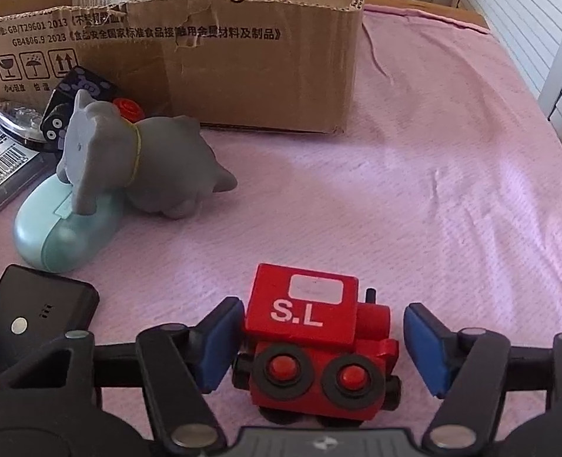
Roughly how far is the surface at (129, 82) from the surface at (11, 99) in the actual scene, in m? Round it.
0.10 m.
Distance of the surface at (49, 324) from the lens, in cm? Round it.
15 cm.
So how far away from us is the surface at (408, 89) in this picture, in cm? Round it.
28 cm.
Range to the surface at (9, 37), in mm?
206 mm.
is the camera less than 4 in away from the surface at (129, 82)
No.
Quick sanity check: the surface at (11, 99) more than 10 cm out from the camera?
Yes.
